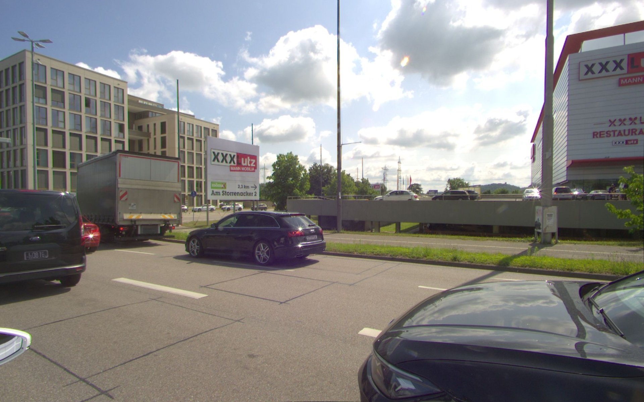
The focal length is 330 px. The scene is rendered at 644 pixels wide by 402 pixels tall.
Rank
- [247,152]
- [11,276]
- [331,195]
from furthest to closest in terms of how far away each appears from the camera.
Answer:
[331,195] → [247,152] → [11,276]

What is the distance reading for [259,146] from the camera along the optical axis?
87.6 ft

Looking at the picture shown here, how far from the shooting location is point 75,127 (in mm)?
62007

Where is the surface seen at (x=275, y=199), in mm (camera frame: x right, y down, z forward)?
(-5535, -823, 39231)

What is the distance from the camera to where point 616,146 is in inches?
2163

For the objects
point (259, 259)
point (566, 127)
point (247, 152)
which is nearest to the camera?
point (259, 259)

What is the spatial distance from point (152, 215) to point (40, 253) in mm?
8499

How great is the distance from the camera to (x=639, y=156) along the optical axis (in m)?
53.6

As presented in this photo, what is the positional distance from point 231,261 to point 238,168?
1632cm

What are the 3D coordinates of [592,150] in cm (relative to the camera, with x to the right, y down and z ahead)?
(4636, -937, 5653)

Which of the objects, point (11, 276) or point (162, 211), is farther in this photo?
point (162, 211)

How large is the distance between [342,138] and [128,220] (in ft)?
33.3

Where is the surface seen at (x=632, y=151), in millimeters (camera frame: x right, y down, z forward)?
(50808, -8843, 54049)

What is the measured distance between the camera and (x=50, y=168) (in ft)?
191

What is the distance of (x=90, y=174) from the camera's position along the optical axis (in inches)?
614

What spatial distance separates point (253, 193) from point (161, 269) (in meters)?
18.0

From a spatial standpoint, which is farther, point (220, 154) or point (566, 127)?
point (566, 127)

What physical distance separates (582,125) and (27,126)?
95.6 m

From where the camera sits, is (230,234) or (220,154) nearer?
(230,234)

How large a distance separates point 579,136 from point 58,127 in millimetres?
92302

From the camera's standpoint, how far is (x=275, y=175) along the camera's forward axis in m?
37.7

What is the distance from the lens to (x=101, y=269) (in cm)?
825

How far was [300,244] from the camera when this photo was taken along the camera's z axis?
28.4 ft
